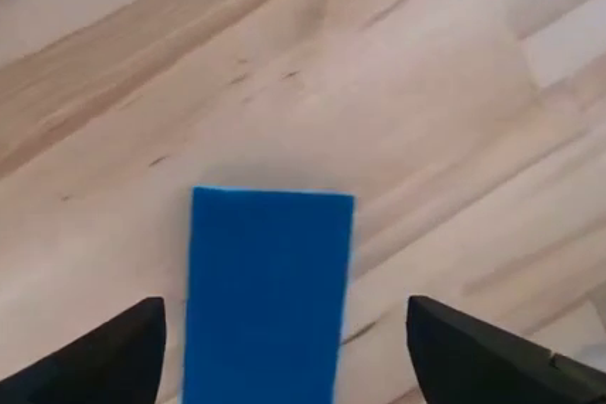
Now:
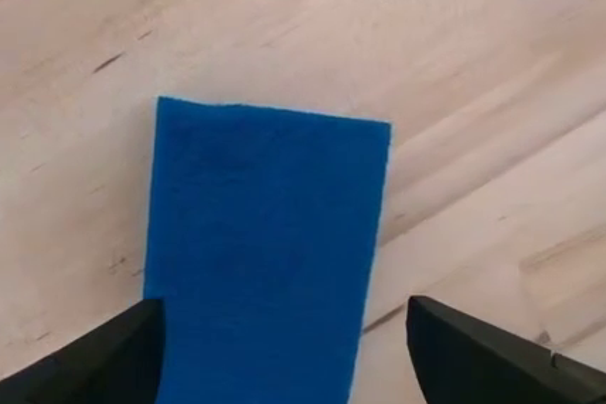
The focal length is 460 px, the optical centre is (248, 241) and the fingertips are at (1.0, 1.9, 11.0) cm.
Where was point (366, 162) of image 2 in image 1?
[336, 222]
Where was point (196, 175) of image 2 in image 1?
[219, 236]
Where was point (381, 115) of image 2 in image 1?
[347, 189]
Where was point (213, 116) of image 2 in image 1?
[231, 197]
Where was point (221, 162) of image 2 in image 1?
[237, 229]
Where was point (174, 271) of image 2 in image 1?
[207, 302]
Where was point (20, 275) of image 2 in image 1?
[99, 307]
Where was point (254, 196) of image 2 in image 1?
[259, 250]
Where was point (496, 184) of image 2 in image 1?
[437, 232]
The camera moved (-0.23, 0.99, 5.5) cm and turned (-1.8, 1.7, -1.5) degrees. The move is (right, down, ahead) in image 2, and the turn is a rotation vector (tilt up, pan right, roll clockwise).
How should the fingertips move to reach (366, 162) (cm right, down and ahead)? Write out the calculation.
Same point in image 1: (336, 222)
Lens distortion: small
Without the rotation = (336, 222) rotated by (1.8, -1.7, 1.5) degrees = (323, 210)
Disparity in y = 210 - 162 = 48 px
Pixels from centre = 210 - 241 = -31 px
Depth = (focal length * move down - pixels from centre * move ahead) / disparity = (460 * 0.99 - (-31) * 5.5) / 48 = (455.4 - (-170.5)) / 48 = 625.9 / 48 = 13.0 cm
Right of the camera = (x - centre x) * depth / focal length = (366 - 248) * 13.0 / 460 = 3.3 cm
Down from the camera = (y - centre y) * depth / focal length = (162 - 241) * 13.0 / 460 = -2.2 cm
From the fingertips = (right, down, depth) - fingertips = (3.3, -2.2, 13.0) - (1.0, 1.9, 11.0) = (2.3, -4.1, 2.0) cm
Between the fingers? no
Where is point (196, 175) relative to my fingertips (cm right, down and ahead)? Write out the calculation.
Same point in image 1: (219, 236)
Lens distortion: small
Without the rotation = (219, 236) rotated by (1.8, -1.7, 1.5) degrees = (206, 221)
Disparity in y = 221 - 175 = 46 px
Pixels from centre = 221 - 241 = -20 px
Depth = (focal length * move down - pixels from centre * move ahead) / disparity = (460 * 0.99 - (-20) * 5.5) / 46 = (455.4 - (-110)) / 46 = 565.4 / 46 = 12.3 cm
Right of the camera = (x - centre x) * depth / focal length = (196 - 248) * 12.3 / 460 = -1.4 cm
Down from the camera = (y - centre y) * depth / focal length = (175 - 241) * 12.3 / 460 = -1.8 cm
From the fingertips = (right, down, depth) - fingertips = (-1.4, -1.8, 12.3) - (1.0, 1.9, 11.0) = (-2.4, -3.7, 1.3) cm
Between the fingers? no
